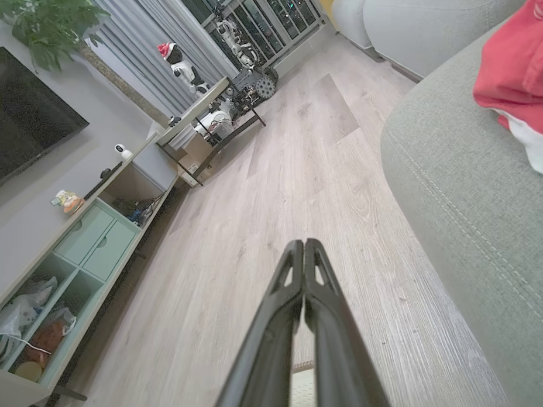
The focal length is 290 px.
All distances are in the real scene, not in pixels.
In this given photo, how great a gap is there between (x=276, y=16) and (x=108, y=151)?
238.5 cm

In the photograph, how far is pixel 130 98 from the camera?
109.21 inches

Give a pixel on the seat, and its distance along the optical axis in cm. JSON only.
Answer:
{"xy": [542, 242], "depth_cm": 18.3}

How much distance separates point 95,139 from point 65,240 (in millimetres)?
1216

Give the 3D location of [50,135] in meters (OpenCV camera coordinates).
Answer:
(-1.490, -0.459, 2.115)

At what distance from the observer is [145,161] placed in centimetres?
225.7

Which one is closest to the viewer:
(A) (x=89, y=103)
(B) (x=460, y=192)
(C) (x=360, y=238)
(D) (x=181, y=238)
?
(B) (x=460, y=192)

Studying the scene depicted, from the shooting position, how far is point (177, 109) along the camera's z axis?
3.538 m

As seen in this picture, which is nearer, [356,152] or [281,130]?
[356,152]

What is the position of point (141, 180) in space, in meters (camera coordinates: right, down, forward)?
(-0.938, -0.163, 2.243)

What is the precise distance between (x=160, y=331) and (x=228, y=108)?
2712mm

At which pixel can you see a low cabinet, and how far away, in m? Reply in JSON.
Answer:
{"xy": [74, 248], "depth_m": 1.582}

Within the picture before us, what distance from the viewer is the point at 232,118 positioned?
338.1cm

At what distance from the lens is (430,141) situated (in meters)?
0.332

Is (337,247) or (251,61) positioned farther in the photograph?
(251,61)

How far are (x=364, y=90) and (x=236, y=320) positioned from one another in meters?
1.298

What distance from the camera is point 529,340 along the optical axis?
0.565 feet

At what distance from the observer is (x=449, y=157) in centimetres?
29.1

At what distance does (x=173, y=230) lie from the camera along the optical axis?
2114mm
